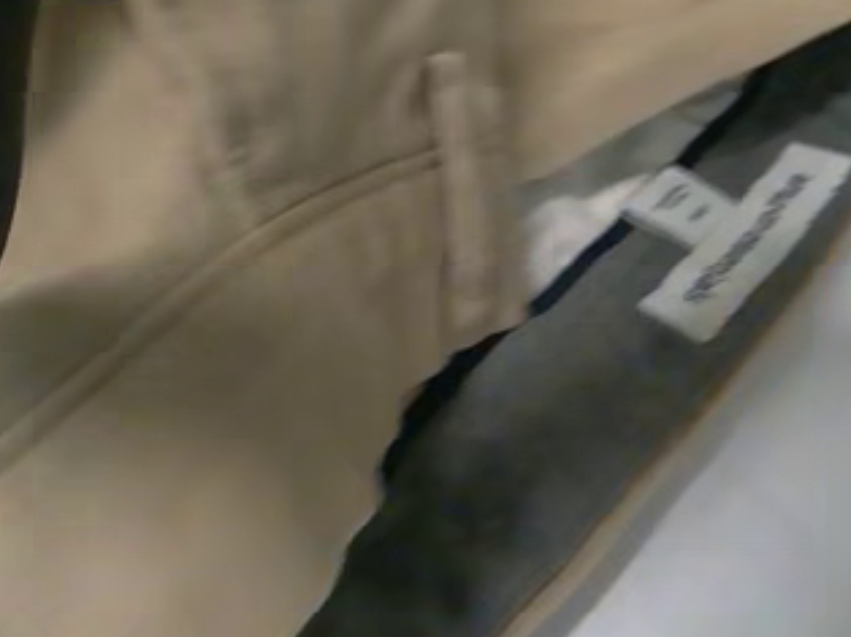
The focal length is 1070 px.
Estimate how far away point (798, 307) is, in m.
0.232
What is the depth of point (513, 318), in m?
0.223
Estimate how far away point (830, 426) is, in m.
0.211
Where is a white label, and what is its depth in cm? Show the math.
Location: (765, 229)
Edge pixels: (726, 216), (778, 263)
Apparent size = √((778 − 726)² + (263 − 216)²) = 70 px
Actual size ≈ 1.6 cm
Distance from the camera = focal length × actual size / apparent size = 1070 × 1.6 / 70 = 24.5 cm
